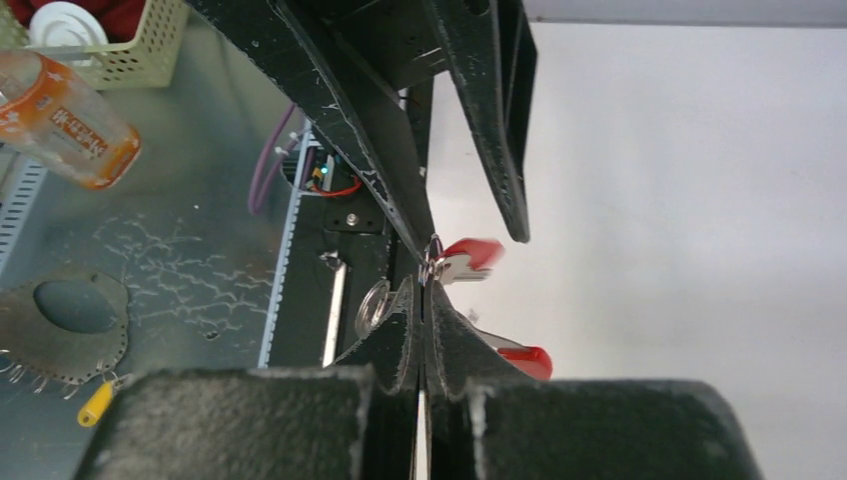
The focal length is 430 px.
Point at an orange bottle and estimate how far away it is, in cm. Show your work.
Location: (64, 114)
Opposite edges: (38, 160), (82, 79)
Size in the image = √((82 - 38)² + (160 - 79)²) = 92 px
Actual size ≈ 9.9 cm
Depth = focal length · actual size / size in the image = 430 · 9.9 / 92 = 46.3 cm
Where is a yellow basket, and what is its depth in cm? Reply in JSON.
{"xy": [140, 51], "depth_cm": 54.1}
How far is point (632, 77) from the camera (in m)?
0.586
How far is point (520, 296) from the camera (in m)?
0.480
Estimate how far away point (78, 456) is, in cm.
42.8
